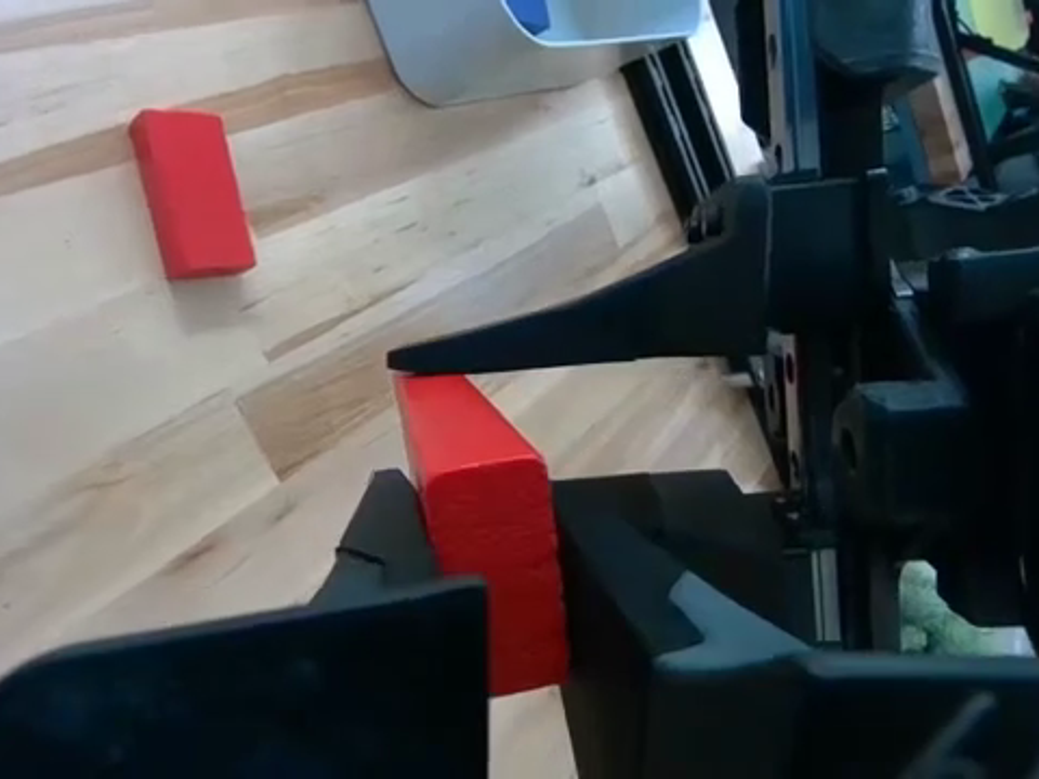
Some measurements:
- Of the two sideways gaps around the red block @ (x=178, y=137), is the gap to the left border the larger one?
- no
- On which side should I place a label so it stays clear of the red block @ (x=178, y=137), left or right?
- right
